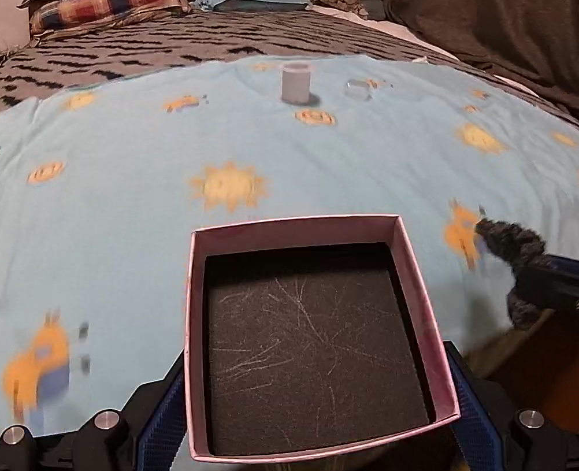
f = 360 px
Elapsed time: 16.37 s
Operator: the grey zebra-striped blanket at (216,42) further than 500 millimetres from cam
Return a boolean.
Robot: true
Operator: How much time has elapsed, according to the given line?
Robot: 16.37 s
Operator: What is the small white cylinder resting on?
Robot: The small white cylinder is on the pale blue patterned sheet.
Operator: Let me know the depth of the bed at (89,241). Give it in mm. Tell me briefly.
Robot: Somewhere near 211 millimetres.
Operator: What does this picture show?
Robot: It shows a pink-edged box with a dark inside in front of a light blue sheet decorated with suns, with parts of a black gripper in view.
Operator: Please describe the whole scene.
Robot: A pale blue sheet with orange and yellow sun designs is spread out, with a dark striped cloth beyond it. In front is an open box with pink edges and a scratched dark inside, and a small white cylinder stands farther back on the sheet. Black gripper parts show at the bottom and right edges.
